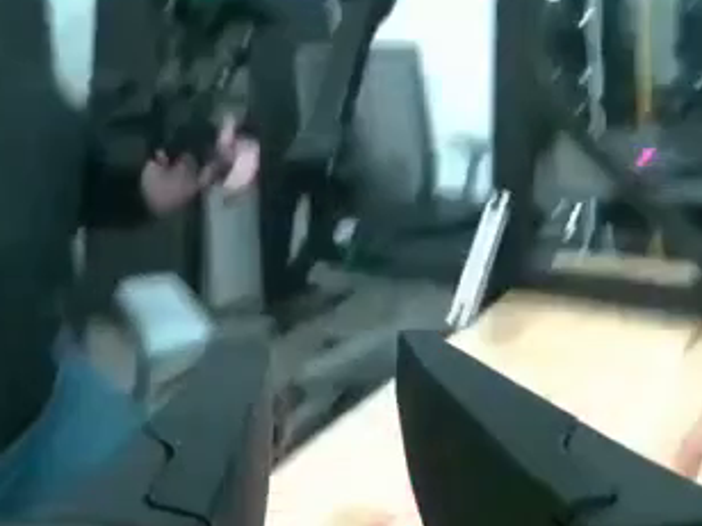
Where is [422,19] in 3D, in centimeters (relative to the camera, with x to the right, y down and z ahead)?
(26.9, -93.3, 284.1)

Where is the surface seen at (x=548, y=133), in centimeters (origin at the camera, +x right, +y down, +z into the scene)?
(20.2, -13.5, 78.9)

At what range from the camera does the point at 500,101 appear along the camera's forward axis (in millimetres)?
782

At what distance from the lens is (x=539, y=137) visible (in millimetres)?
791

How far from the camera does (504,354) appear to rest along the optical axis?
67.4 cm

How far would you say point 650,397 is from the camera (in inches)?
23.14

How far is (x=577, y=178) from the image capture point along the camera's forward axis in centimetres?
77.5

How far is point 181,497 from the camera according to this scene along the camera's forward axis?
6.0 cm

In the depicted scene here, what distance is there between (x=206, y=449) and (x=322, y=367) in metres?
2.621

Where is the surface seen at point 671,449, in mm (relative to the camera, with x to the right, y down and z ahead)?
(209, 122, 513)

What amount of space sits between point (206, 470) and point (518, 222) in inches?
30.36

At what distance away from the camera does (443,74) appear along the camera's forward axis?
2.873 metres

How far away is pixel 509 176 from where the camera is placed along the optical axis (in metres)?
0.800

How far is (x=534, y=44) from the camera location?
758 mm
